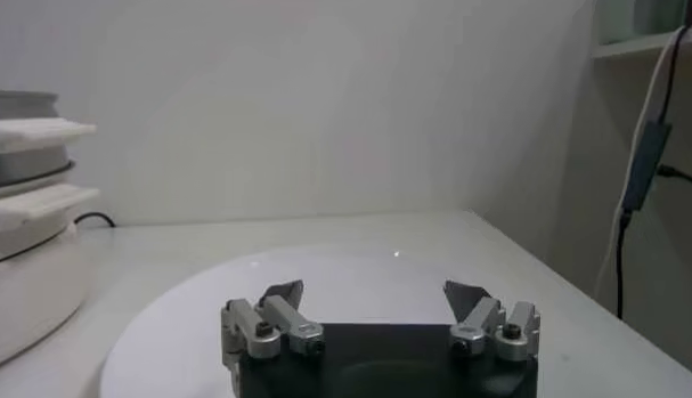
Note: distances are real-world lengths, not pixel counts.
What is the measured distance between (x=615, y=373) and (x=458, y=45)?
1.767ft

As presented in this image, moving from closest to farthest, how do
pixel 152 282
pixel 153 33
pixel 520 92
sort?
pixel 152 282, pixel 153 33, pixel 520 92

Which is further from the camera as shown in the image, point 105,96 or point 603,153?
point 603,153

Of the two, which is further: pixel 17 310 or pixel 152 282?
pixel 152 282

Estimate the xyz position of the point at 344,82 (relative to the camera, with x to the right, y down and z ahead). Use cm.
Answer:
(-0.1, -19.8, 64.6)

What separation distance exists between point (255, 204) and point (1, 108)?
0.405 meters

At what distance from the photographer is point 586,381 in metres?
0.276

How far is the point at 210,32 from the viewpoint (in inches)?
24.08

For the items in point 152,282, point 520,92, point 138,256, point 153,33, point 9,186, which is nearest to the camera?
point 9,186

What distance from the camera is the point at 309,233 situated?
2.024 feet

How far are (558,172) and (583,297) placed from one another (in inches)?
15.86

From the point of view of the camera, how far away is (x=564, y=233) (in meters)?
0.763

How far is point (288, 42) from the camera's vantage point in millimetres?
622

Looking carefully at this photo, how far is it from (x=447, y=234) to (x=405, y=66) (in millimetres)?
293

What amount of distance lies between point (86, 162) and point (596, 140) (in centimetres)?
93.1

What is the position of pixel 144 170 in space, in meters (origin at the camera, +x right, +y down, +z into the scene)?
(-0.347, -0.049, 0.660)

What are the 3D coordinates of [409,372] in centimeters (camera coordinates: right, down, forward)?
(2.2, 5.9, 12.7)

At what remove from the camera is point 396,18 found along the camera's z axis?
2.048 feet

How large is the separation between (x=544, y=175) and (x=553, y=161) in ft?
0.101

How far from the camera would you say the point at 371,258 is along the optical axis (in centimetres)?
46.9

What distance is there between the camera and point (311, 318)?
1.162ft

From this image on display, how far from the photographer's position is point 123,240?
23.99 inches

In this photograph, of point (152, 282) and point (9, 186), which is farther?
point (152, 282)
